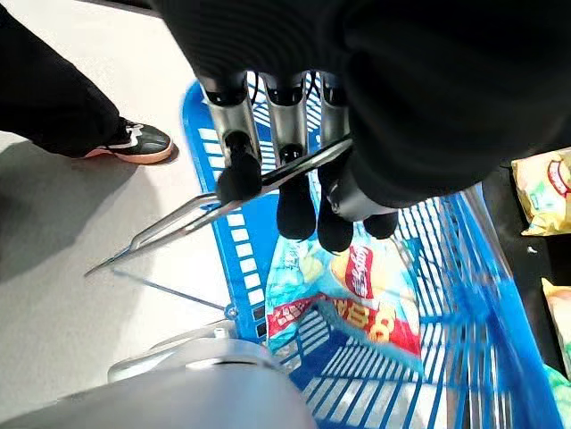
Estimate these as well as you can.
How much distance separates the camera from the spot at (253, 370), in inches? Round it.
Approximately 8 inches
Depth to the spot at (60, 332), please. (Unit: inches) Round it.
Approximately 21 inches
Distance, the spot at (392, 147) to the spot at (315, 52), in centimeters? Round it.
Approximately 3 centimeters
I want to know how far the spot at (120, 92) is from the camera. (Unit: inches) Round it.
Approximately 28 inches
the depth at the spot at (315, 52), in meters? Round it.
Approximately 0.06 meters
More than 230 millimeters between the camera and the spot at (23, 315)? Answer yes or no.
Yes
